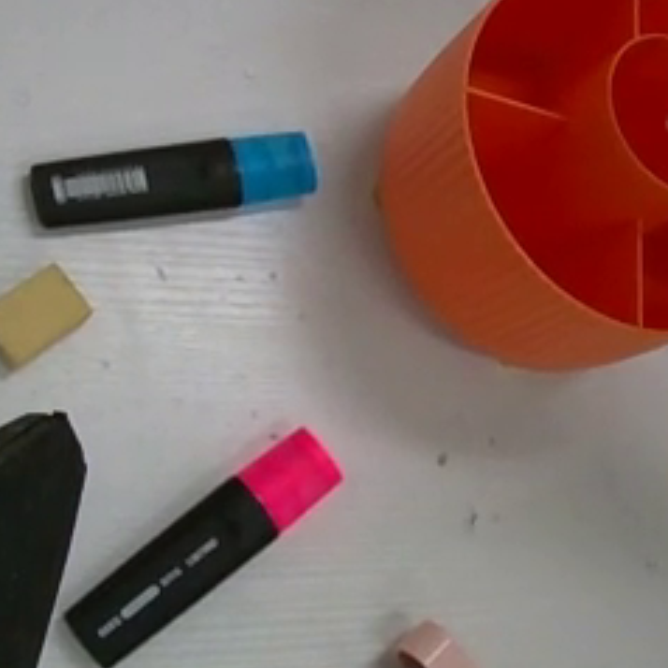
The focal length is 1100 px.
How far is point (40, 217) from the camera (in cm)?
38.0
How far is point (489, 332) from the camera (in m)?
0.41
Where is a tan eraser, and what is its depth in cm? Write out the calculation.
Position in the image: (43, 307)
Edges: (13, 289), (52, 344)
Apparent size = sqrt((52 - 13)^2 + (344 - 289)^2) = 67 px
True size: about 2.2 cm
Distance = focal length * true size / apparent size = 1100 * 2.2 / 67 = 36.1 cm
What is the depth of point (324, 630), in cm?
39.7
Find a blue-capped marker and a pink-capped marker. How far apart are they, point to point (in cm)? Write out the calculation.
Blue-capped marker: at (237, 172), depth: about 41.0 cm
Pink-capped marker: at (206, 545), depth: about 37.0 cm
Offset across the image: about 13.1 cm
Depth offset = 41.0 - 37.0 = 4.0 cm
Distance = sqrt(offset across the image^2 + depth offset^2) = sqrt(13.1^2 + 4.0^2) = 13.7 cm
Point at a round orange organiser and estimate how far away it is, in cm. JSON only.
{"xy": [573, 237], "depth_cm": 40.8}
